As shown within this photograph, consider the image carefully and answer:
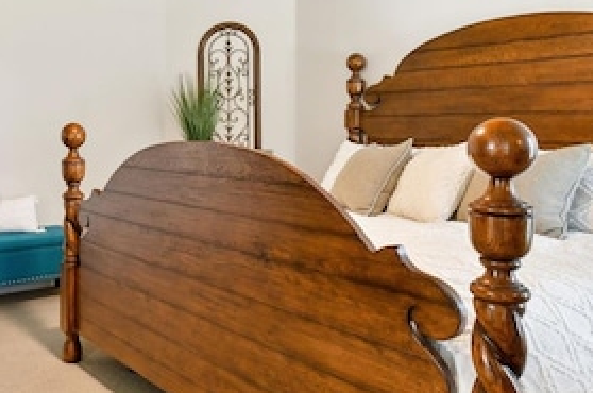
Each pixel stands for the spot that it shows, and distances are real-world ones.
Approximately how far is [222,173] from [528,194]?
130 centimetres

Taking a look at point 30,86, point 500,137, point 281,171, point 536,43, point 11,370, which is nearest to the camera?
point 500,137

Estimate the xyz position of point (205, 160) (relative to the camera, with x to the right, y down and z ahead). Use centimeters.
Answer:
(-32, -13, 217)

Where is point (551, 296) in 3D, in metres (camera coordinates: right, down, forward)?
(0.61, 0.24, 1.80)

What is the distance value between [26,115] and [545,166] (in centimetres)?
314

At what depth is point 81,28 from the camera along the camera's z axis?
4351mm

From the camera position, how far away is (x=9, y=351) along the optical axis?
307 cm

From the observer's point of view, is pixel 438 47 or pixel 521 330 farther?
pixel 438 47

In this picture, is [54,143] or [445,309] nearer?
[445,309]

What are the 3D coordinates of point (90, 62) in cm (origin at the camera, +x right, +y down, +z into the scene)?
(-153, -100, 443)

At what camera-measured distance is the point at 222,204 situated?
6.91 ft

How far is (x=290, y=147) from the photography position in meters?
4.81

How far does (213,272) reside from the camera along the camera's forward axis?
216cm

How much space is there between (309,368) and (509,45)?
2364 millimetres

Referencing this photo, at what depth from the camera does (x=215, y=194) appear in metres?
2.13

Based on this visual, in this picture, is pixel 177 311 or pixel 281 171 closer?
pixel 281 171

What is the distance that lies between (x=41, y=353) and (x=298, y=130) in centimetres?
247

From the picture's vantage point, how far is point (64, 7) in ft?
13.9

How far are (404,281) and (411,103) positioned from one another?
252cm

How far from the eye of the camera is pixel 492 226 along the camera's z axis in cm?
139

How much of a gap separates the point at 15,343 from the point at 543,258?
8.24 ft

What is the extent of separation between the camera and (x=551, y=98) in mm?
3416

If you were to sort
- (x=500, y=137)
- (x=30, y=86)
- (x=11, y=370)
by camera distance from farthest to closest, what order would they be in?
(x=30, y=86)
(x=11, y=370)
(x=500, y=137)
